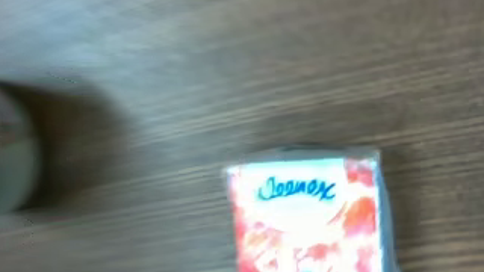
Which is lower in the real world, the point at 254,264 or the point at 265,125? the point at 265,125
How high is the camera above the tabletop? 19.4 centimeters
